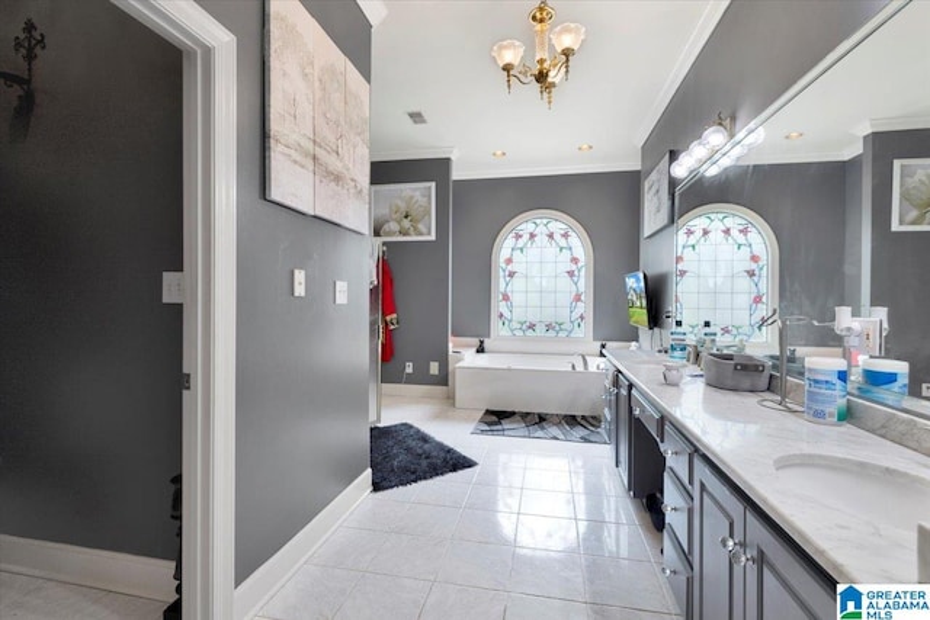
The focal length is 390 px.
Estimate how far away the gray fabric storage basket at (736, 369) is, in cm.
171.1
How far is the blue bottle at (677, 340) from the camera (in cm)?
269.3
